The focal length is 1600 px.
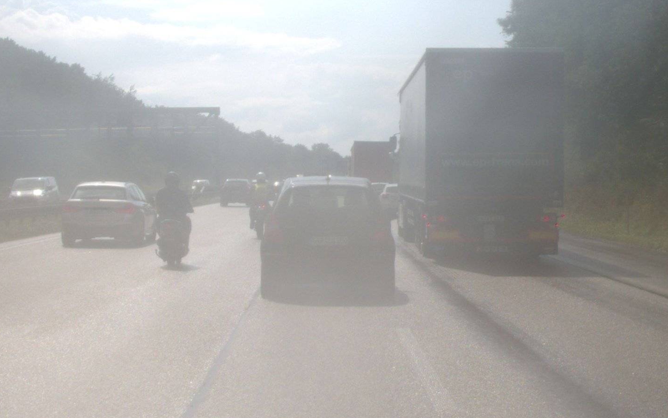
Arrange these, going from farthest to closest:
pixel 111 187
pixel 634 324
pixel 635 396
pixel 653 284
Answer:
pixel 111 187 → pixel 653 284 → pixel 634 324 → pixel 635 396

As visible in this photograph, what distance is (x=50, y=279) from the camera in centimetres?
2444

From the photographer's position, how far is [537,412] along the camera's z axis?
1055cm

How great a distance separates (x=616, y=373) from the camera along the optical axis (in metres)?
12.9

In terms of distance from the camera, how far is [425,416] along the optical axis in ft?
34.1

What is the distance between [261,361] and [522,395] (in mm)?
2710

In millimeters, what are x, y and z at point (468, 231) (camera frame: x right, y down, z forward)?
(2464, 403, 29468)

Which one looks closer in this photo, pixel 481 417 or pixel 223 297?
pixel 481 417

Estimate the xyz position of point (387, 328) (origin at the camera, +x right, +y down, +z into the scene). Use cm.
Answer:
(55, 122, 1643)

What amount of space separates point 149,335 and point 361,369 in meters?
3.33

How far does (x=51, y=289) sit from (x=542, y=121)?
10813 mm

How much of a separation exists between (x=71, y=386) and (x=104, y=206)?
24516mm

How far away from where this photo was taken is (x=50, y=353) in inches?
556

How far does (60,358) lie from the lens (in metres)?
13.4

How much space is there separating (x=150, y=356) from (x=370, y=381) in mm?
2520

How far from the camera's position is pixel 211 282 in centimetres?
2307

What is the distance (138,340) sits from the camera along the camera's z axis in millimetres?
15333

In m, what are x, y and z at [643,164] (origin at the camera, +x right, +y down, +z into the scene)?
(12.26, -1.77, 63.50)

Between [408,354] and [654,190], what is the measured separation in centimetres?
4656

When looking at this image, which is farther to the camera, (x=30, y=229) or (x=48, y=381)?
(x=30, y=229)

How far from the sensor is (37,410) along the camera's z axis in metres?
10.4

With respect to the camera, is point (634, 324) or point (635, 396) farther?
point (634, 324)

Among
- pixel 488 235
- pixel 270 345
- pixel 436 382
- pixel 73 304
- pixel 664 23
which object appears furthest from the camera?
pixel 664 23
